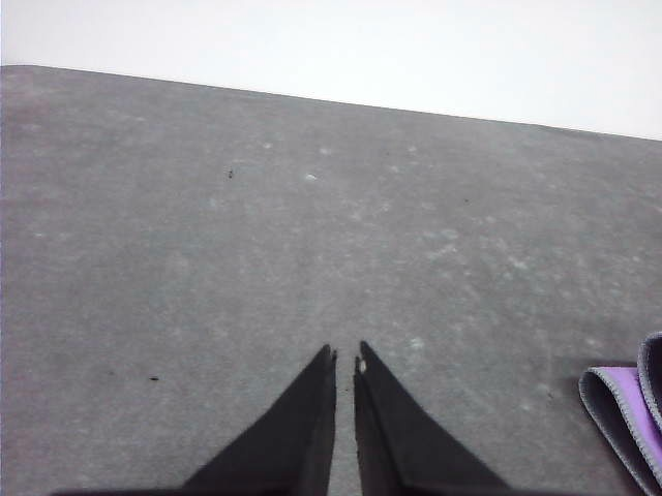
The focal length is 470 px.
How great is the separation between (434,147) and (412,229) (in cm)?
22.7

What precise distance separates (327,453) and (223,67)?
0.672 m

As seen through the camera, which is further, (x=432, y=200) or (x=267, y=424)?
(x=432, y=200)

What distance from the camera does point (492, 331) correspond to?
12.58 inches

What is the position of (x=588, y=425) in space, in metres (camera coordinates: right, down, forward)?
(0.136, 0.099, 0.263)

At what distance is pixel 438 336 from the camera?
30.8cm

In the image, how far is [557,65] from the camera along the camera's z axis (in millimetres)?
703

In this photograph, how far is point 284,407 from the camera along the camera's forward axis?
0.304ft

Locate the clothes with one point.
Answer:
(631, 413)

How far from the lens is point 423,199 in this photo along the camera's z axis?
18.68 inches

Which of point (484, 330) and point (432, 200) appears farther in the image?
point (432, 200)

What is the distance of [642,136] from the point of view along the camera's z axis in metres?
0.773

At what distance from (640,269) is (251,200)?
0.351 meters

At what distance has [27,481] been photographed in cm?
19.5

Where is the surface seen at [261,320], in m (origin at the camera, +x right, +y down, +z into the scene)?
(-0.052, 0.046, 0.296)

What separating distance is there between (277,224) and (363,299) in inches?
4.38

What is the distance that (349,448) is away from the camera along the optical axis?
0.229 metres

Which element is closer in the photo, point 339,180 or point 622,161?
point 339,180
